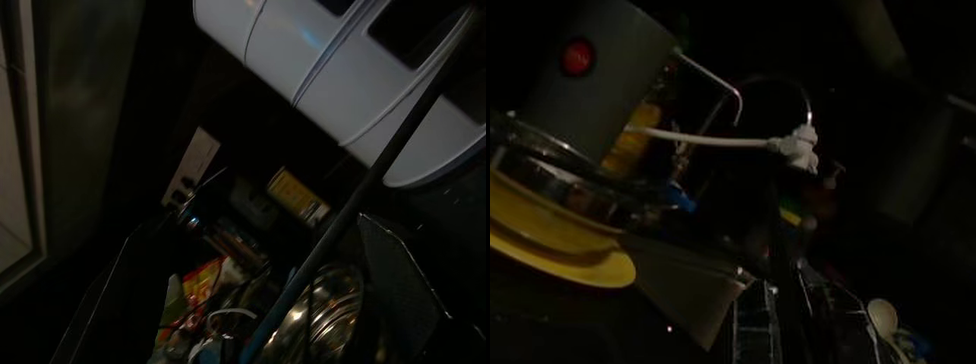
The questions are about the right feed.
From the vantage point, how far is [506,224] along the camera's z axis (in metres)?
0.43

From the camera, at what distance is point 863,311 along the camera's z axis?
8.6 centimetres

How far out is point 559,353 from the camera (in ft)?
1.14

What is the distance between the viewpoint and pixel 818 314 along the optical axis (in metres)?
0.09

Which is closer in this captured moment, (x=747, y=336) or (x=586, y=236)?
(x=747, y=336)

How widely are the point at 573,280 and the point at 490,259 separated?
61 mm

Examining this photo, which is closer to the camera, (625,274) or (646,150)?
(625,274)

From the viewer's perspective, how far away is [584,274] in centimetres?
45.1

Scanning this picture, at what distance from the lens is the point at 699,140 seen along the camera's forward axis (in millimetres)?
775

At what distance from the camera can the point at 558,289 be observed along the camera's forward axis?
1.432ft

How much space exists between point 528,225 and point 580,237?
1.66 inches

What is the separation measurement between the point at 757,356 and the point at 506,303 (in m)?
0.33

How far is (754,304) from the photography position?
0.304 feet

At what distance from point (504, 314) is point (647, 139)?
0.46 meters

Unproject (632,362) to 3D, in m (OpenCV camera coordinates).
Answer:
(-0.072, 0.128, 0.396)

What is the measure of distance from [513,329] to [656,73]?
40.5 centimetres

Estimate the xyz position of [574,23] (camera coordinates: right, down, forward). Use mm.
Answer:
(-172, -172, 636)

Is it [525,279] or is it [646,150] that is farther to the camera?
[646,150]

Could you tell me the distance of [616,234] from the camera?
0.49m

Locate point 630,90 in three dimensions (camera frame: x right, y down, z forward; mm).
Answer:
(-117, -105, 664)

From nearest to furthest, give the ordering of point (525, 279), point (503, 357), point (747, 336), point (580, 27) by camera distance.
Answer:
point (747, 336), point (503, 357), point (525, 279), point (580, 27)

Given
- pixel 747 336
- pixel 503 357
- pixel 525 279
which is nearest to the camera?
pixel 747 336
